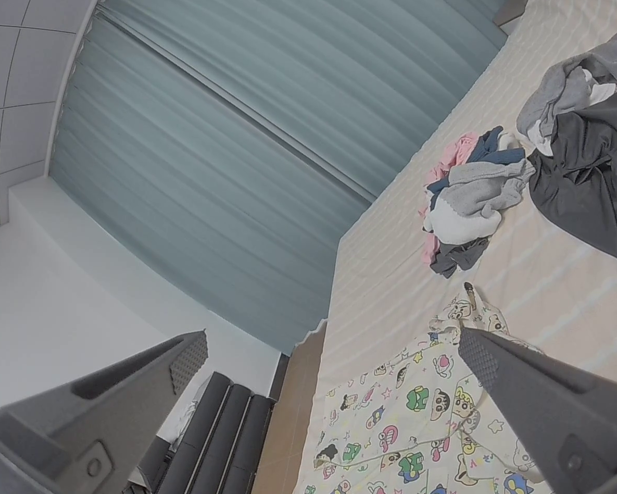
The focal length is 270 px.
which nearer the spot at (x=248, y=171) vs the spot at (x=321, y=51) = the spot at (x=321, y=51)
camera-to-spot at (x=376, y=340) distance = 2.3 feet
depth reading for the spot at (x=544, y=178) = 1.4 feet
nearer item, the spot at (x=297, y=85) vs the spot at (x=372, y=349) = the spot at (x=372, y=349)
